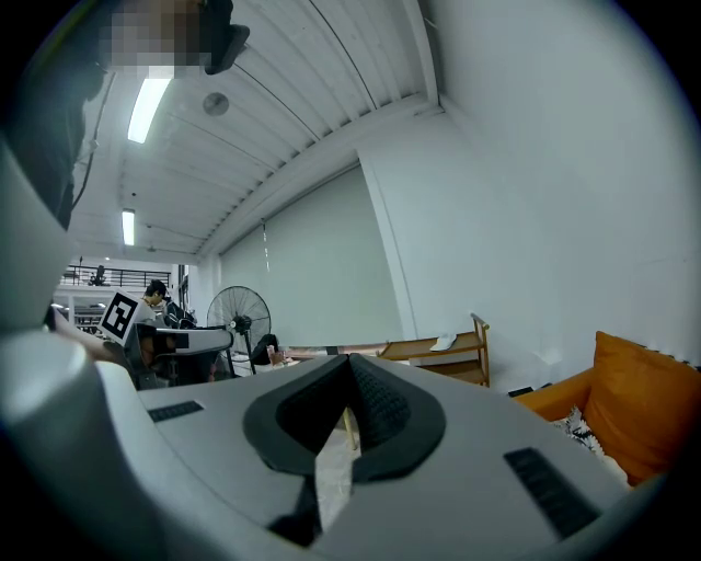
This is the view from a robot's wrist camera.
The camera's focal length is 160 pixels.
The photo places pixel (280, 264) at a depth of 216 cm.
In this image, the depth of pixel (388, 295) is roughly 149 cm.
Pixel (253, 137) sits 132 cm from the camera.
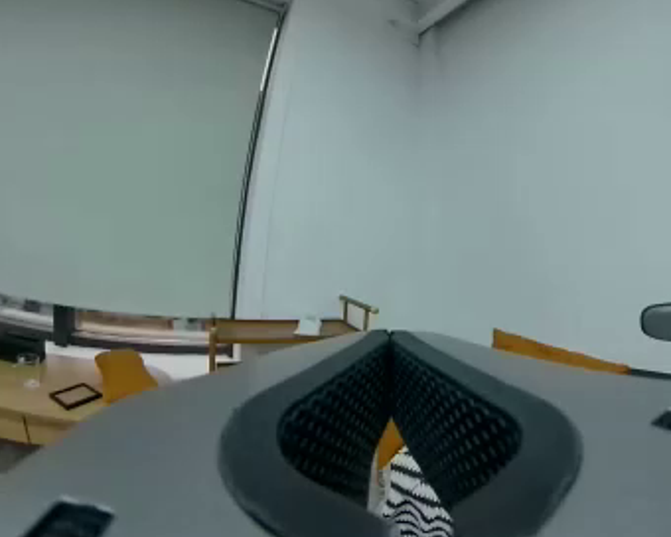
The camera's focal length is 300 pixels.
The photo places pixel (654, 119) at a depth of 63 cm.
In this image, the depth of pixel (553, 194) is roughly 107 cm.
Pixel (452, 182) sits 158 cm from the camera.
